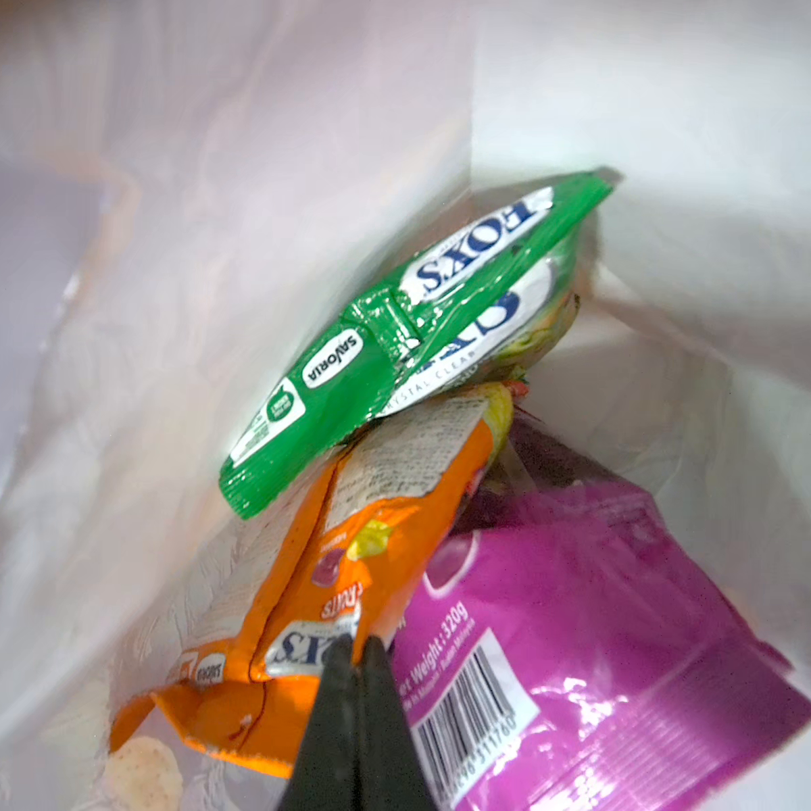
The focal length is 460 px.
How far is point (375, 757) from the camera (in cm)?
6.4
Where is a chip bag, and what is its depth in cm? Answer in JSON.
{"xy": [325, 576], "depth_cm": 12.6}
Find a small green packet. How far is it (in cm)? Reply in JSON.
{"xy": [420, 330], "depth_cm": 14.5}
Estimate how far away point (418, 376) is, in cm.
15.0
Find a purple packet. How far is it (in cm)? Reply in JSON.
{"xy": [536, 719], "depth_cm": 11.1}
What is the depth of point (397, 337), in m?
0.147
